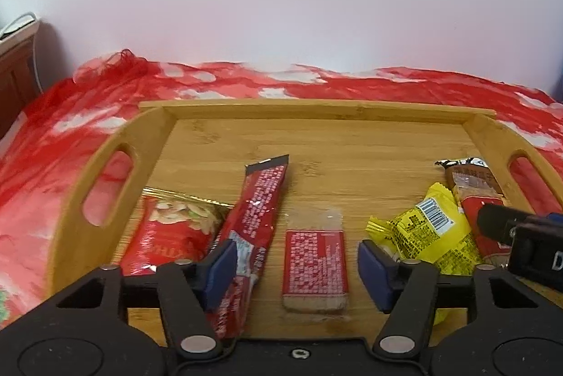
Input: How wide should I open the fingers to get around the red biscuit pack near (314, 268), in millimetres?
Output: around 36 mm
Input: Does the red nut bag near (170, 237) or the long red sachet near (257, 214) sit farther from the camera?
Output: the long red sachet
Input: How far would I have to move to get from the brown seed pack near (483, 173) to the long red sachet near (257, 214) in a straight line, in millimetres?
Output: around 175 mm
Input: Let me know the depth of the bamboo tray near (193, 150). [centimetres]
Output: around 29 cm
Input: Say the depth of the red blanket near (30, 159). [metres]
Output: around 0.30 m
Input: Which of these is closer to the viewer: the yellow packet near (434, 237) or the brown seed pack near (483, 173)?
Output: the yellow packet
